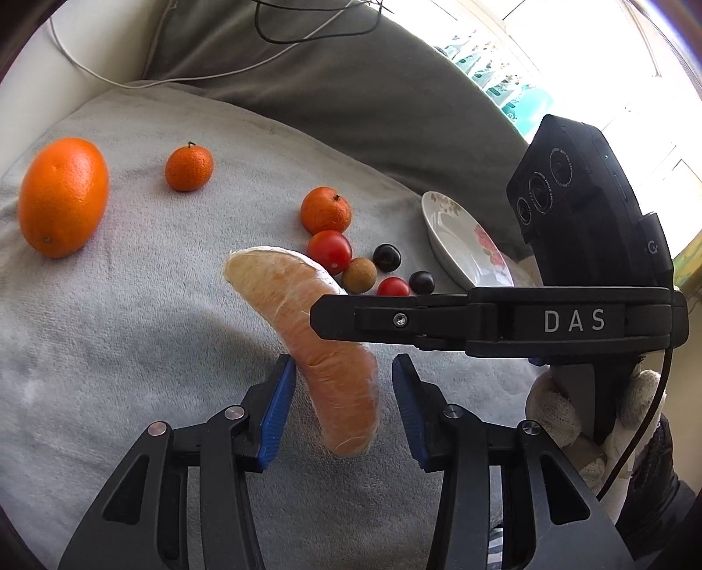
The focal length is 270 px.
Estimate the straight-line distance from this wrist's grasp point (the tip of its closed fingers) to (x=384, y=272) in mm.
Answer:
114

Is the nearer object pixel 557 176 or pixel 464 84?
pixel 557 176

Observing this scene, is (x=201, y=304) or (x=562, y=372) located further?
(x=201, y=304)

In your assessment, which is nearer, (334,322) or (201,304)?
(334,322)

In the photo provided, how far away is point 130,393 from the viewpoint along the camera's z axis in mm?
84

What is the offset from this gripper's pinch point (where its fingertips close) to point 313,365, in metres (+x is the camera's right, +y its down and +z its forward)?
(-0.014, -0.003, -0.019)

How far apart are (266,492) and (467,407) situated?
16.6 cm

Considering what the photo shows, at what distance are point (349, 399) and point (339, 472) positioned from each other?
0.158 ft

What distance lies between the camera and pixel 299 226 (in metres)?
0.201

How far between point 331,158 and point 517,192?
0.218m

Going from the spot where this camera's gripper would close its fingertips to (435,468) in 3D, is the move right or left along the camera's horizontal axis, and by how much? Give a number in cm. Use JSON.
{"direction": "right", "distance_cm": 2.7}

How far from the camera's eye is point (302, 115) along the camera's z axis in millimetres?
292

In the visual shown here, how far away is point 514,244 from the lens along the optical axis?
0.495m

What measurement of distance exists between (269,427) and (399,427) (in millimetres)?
101

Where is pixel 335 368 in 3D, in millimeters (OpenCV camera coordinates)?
(-4, 32, 109)

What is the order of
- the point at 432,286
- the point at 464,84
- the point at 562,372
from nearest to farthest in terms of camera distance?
the point at 562,372
the point at 432,286
the point at 464,84

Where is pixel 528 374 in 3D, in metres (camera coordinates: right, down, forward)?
(0.241, 0.109, 0.283)

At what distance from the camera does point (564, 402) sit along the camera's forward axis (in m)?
0.079

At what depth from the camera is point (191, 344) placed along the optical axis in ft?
0.370

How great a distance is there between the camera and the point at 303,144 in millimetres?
272

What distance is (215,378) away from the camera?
11.3cm

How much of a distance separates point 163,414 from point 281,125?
30.9 centimetres

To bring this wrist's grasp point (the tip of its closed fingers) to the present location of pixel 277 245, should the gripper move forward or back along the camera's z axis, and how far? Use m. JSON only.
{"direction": "forward", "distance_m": 0.050}

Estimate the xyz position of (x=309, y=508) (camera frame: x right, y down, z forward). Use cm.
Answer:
(-1.7, 10.3, 9.7)

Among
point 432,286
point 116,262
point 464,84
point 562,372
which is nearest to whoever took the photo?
point 562,372

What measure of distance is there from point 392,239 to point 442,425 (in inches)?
8.35

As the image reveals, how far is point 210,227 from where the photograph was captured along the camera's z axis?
15.6cm
